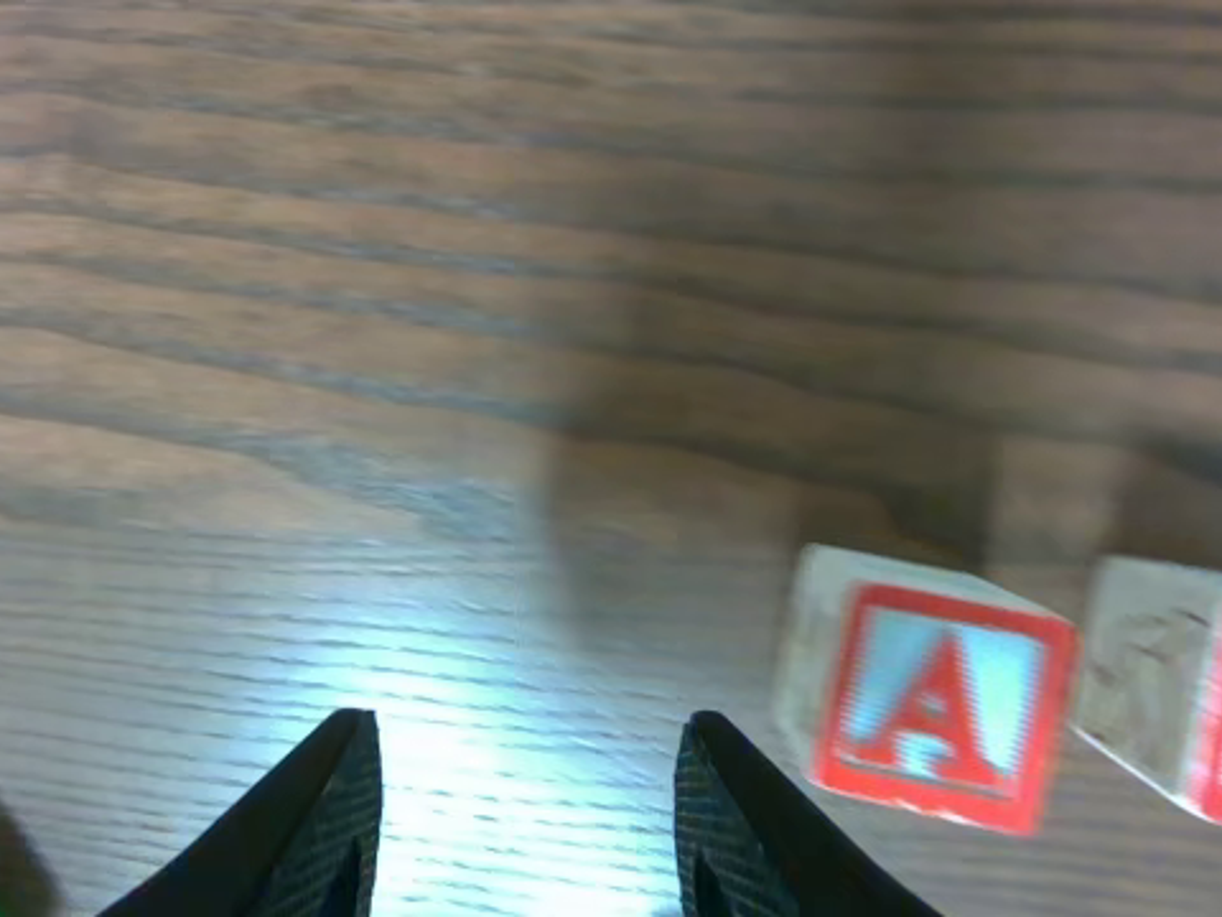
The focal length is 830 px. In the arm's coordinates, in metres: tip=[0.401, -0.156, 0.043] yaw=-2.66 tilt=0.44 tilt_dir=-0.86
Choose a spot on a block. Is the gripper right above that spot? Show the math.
Block: at (1202, 704)
Going straight down, the gripper lands at: (546, 642)
Error right in the image: about 0.088 m
Error up in the image: about 0.002 m
Image right, in the arm's axes = (cos(yaw), sin(yaw)) = (cos(-2.66), sin(-2.66)) = (-0.886, -0.463)
Image up, in the arm's axes = (-sin(yaw), cos(yaw)) = (0.463, -0.886)
Move = error right * image right + error up * image up = 0.088 * (-0.886, -0.463) + 0.002 * (0.463, -0.886) = (-0.077, -0.043) m
New position = tip + move = (0.401, -0.156) + (-0.077, -0.043) = (0.324, -0.199) m
Distance to move = sqrt((-0.077)^2 + (-0.043)^2) = 0.088 m
Lined up (within 0.02 m)? 0.088 >= 0.02, so no
